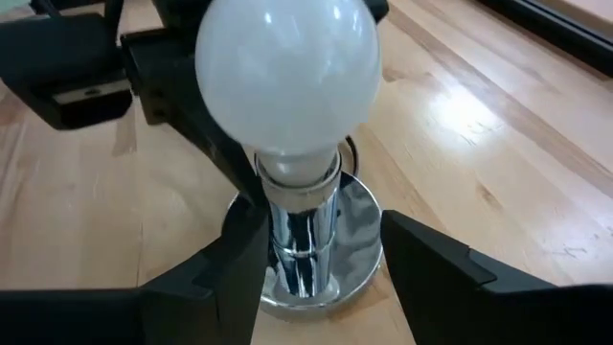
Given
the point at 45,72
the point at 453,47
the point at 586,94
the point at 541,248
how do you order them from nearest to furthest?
the point at 45,72, the point at 541,248, the point at 586,94, the point at 453,47

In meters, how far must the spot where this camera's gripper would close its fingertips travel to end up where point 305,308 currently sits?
0.08

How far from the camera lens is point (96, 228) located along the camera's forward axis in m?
0.21

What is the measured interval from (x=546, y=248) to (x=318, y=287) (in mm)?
147

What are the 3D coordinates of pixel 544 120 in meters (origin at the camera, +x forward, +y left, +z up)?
(0.260, -0.205, 0.042)

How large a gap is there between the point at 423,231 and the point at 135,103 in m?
0.28

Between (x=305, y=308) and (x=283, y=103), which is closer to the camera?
(x=283, y=103)

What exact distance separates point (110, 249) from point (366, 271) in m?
0.16

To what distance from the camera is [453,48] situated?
1.080 ft

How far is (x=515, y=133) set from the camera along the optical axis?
0.826ft

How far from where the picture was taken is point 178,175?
233 millimetres

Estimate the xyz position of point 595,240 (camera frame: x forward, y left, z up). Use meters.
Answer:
(0.194, -0.185, -0.044)

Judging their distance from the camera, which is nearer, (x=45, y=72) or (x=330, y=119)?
(x=330, y=119)

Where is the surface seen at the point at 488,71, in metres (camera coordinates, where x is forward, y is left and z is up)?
(0.303, -0.183, 0.097)

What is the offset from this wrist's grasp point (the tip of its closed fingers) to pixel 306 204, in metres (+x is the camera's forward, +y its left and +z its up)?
(0.007, 0.009, 0.006)

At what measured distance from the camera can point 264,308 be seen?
0.565ft

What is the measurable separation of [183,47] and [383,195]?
0.15 metres

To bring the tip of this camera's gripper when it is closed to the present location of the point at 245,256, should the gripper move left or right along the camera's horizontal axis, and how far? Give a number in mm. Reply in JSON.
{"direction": "left", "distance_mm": 24}

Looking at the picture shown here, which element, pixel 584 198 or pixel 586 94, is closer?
pixel 584 198

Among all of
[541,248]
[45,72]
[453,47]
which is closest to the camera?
[45,72]

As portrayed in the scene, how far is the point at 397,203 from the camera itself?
0.703ft

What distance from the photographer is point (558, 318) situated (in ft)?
0.14

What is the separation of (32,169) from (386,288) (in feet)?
0.91

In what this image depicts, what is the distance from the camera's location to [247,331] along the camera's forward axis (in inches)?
3.11

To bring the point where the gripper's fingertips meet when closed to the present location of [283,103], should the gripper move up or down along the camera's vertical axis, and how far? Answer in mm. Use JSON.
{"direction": "up", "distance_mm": 35}

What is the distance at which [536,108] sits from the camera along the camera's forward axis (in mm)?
269
